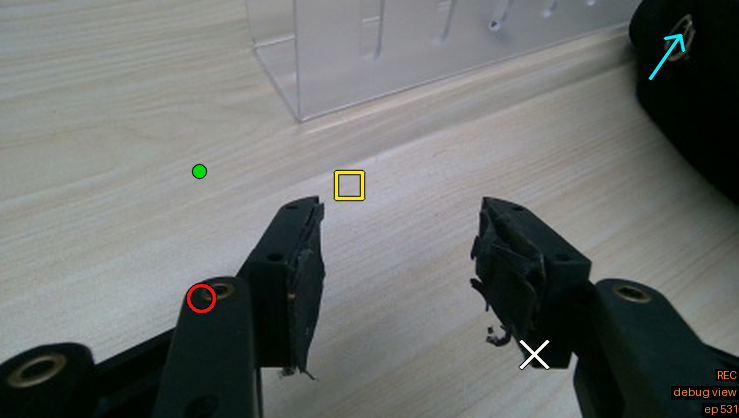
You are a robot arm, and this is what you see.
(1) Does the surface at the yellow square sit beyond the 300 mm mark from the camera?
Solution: No
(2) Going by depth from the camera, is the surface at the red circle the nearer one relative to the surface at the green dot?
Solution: Yes
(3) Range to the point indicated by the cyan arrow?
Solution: 205 mm
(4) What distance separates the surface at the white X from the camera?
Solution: 79 mm
